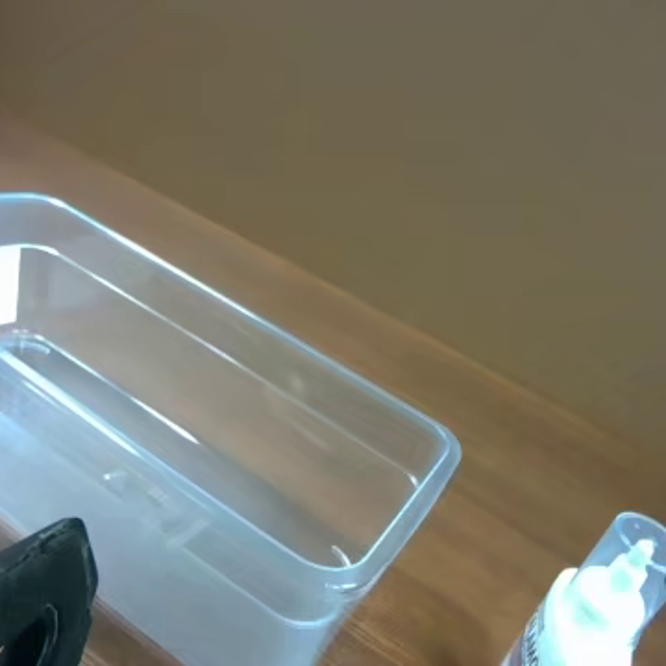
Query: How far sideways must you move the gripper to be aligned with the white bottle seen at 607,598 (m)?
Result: Right 0.077 meters
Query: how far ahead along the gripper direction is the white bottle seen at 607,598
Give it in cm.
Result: 8.8 centimeters
